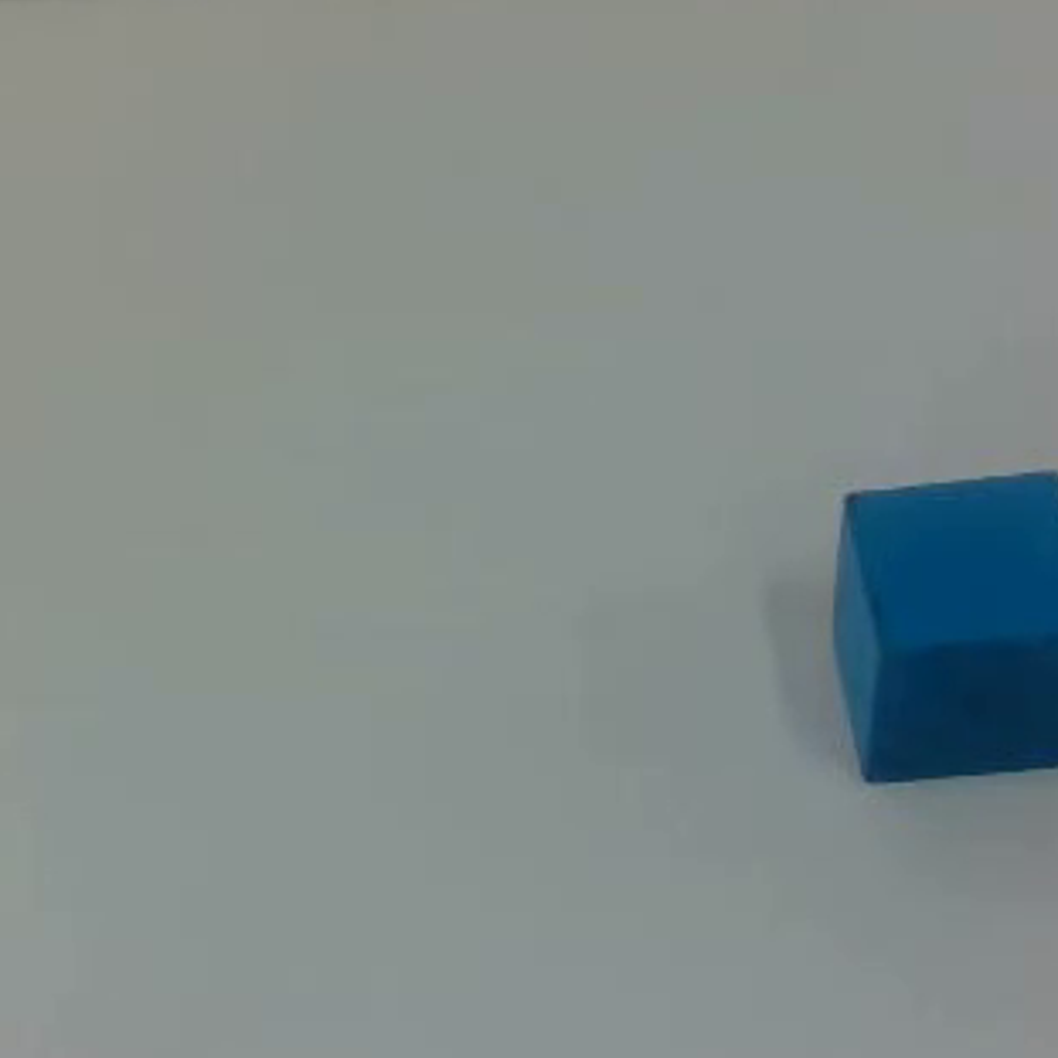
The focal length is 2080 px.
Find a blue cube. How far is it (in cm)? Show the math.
Pixel: (971, 627)
Endpoints: (956, 480), (985, 775)
Size in the image = sqrt((985 - 956)^2 + (775 - 480)^2) = 296 px
Actual size: about 6.9 cm
Distance from the camera = focal length * actual size / size in the image = 2080 * 6.9 / 296 = 48.5 cm
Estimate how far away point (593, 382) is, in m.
0.596
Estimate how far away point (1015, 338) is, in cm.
58.4
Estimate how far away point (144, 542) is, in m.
0.578
